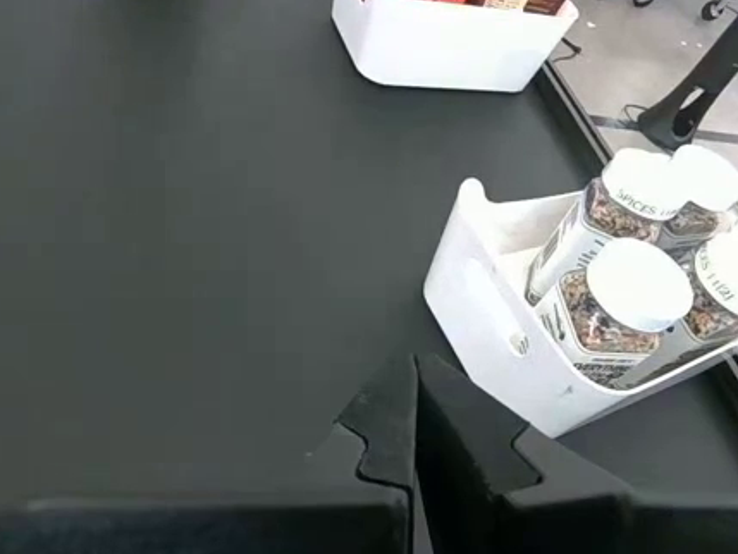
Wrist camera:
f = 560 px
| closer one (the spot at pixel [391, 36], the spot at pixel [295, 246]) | the spot at pixel [295, 246] |
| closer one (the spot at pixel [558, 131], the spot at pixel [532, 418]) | the spot at pixel [532, 418] |
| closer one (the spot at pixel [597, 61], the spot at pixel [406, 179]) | the spot at pixel [406, 179] |
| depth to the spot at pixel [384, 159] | 43.0 centimetres |
